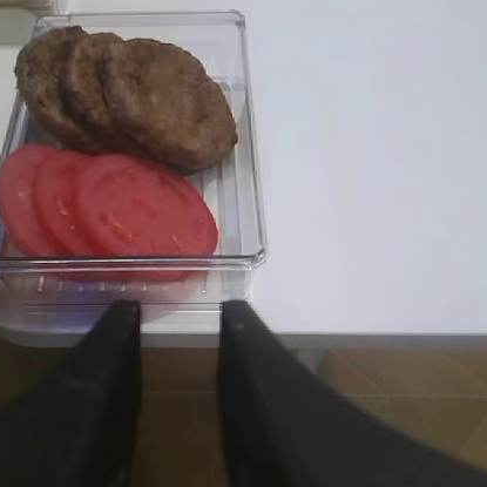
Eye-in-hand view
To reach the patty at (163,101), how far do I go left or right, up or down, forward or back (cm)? 0.8 left, 1.5 up and 21.9 forward
